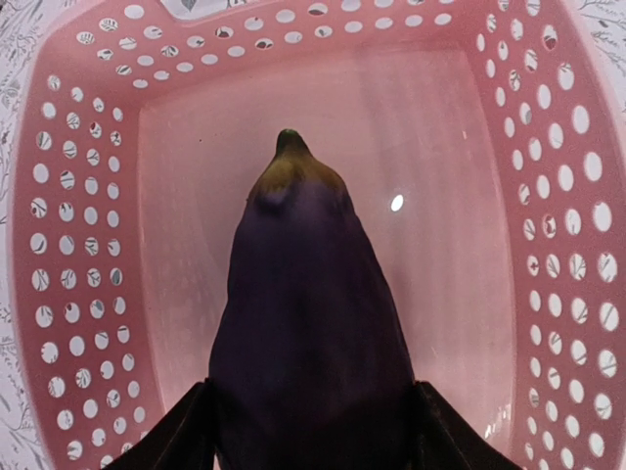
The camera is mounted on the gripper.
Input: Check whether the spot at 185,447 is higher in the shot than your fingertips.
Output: No.
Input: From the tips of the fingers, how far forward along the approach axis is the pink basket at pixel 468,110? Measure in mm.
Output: Roughly 94 millimeters.
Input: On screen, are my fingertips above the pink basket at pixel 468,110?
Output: No.
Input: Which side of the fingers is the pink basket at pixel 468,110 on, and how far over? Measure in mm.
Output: Right by 77 millimeters.
